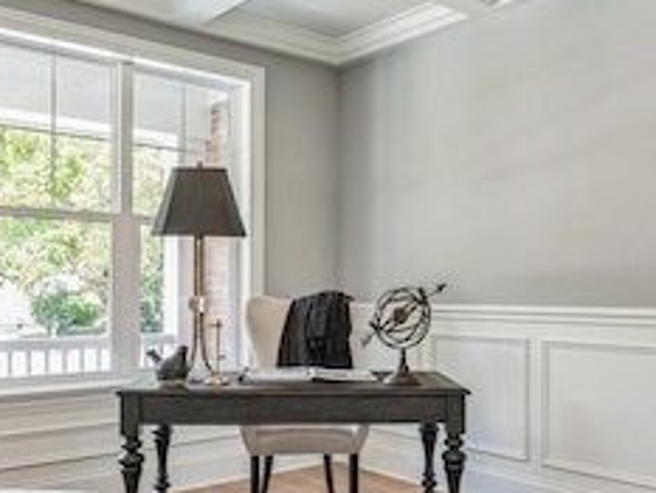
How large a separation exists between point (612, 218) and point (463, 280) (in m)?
0.97

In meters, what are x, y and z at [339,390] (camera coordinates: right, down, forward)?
(0.05, 0.57, 3.00)

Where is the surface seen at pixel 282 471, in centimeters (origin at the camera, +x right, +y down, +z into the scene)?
(-26, 136, 454)

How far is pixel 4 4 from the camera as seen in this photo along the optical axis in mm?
3846

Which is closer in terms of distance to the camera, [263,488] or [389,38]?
[263,488]

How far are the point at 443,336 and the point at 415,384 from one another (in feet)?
4.22

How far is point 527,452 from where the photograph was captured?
12.6ft

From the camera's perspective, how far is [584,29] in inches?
148

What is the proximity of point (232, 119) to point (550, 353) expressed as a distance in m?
2.40

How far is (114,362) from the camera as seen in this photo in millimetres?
4211

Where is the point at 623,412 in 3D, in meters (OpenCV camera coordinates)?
(1.37, 0.77, 3.45)

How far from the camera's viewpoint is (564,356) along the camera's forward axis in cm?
372

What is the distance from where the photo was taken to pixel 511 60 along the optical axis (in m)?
4.11

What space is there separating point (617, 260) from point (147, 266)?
253 centimetres

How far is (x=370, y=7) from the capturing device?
4.44 m

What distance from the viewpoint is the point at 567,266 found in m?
3.79

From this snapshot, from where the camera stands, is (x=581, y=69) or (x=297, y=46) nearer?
(x=581, y=69)

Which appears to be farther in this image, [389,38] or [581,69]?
[389,38]

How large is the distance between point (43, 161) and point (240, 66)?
131 centimetres

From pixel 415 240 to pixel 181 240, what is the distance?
1.39 metres

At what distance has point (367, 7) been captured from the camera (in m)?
4.44
